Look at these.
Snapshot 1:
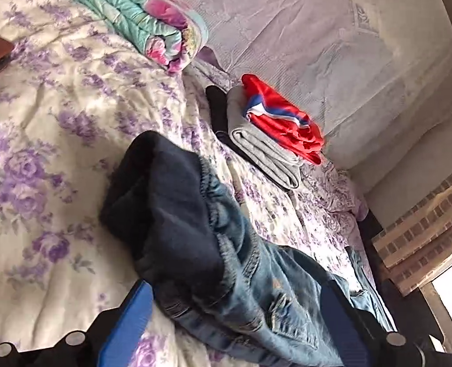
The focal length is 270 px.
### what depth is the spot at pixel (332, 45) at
0.877 meters

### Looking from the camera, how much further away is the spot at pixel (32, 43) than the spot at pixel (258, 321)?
0.054 meters

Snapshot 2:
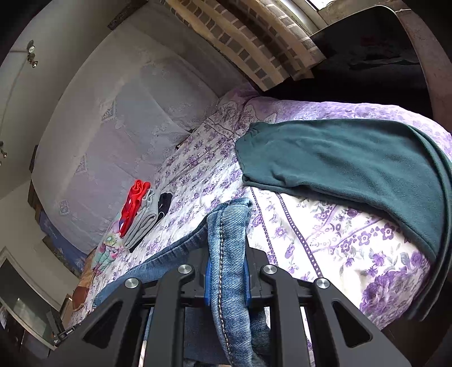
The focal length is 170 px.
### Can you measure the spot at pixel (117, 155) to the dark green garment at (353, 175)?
1.164 meters

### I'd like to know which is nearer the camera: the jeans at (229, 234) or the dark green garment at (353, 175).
The jeans

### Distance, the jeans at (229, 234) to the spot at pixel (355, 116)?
0.271 meters

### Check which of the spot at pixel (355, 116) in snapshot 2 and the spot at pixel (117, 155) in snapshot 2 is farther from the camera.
The spot at pixel (117, 155) in snapshot 2

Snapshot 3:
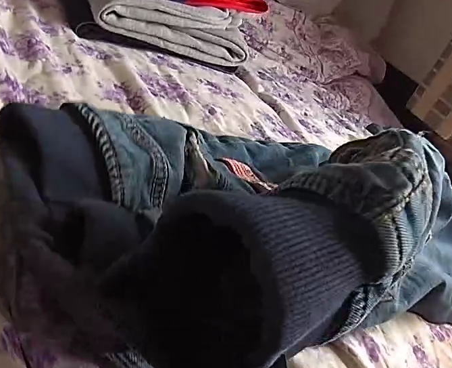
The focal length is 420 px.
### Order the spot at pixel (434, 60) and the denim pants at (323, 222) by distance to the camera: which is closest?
The denim pants at (323, 222)

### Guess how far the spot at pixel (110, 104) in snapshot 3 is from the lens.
0.331 meters

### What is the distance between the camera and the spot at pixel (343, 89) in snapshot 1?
0.955 meters

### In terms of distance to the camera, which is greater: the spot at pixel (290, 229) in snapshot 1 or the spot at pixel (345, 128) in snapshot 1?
The spot at pixel (345, 128) in snapshot 1

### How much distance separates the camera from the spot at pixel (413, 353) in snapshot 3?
0.237 meters

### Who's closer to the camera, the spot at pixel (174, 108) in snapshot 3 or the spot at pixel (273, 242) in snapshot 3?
The spot at pixel (273, 242) in snapshot 3

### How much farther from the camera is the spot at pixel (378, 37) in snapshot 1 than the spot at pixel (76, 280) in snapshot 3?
0.725 meters

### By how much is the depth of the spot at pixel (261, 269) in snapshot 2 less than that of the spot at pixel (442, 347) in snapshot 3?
0.184 meters

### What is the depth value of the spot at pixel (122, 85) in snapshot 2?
0.746 meters

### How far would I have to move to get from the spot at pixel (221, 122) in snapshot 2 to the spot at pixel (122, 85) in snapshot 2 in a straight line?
0.674 meters

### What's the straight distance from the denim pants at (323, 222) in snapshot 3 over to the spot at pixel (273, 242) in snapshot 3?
0.025 meters

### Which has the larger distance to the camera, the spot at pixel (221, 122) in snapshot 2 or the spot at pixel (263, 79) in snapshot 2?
The spot at pixel (221, 122) in snapshot 2

